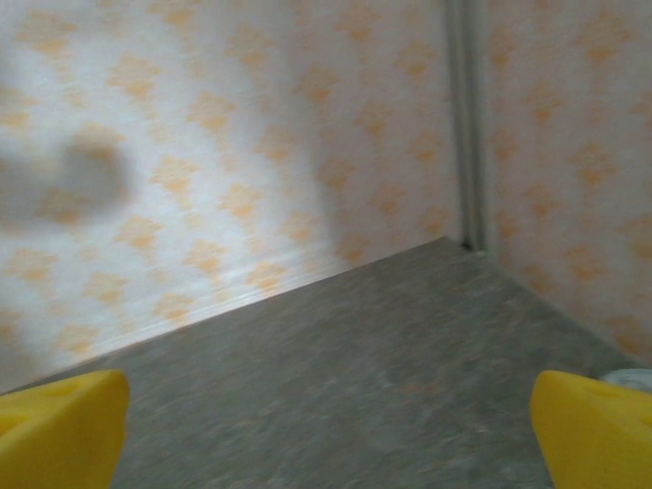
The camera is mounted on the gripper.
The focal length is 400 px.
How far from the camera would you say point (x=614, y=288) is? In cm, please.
approximately 44.0 cm
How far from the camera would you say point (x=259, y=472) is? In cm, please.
approximately 36.1 cm
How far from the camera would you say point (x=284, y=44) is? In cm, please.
approximately 50.1 cm
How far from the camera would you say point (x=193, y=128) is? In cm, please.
approximately 51.0 cm
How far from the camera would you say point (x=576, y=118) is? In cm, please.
approximately 41.8 cm
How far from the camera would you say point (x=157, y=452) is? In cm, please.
approximately 40.4 cm
